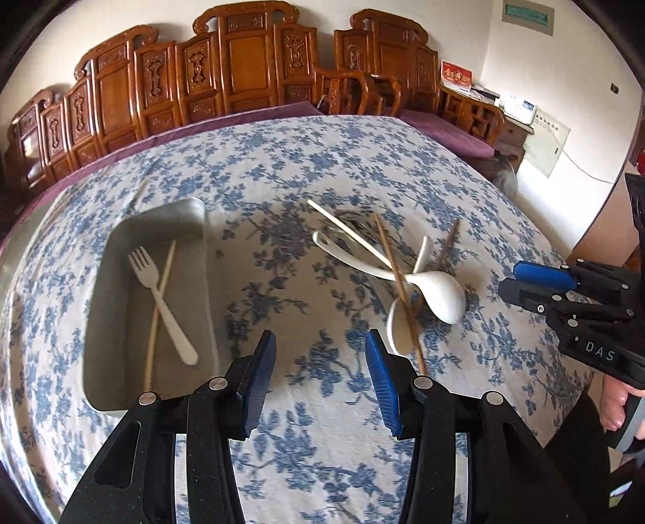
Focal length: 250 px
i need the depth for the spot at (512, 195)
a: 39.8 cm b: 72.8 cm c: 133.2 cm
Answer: c
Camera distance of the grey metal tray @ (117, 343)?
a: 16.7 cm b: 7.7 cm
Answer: a
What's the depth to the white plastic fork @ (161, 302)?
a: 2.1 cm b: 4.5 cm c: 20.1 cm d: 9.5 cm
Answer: c
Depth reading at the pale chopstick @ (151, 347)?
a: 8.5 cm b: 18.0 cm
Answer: b
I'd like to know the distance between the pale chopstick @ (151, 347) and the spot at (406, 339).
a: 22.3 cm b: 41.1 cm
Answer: a
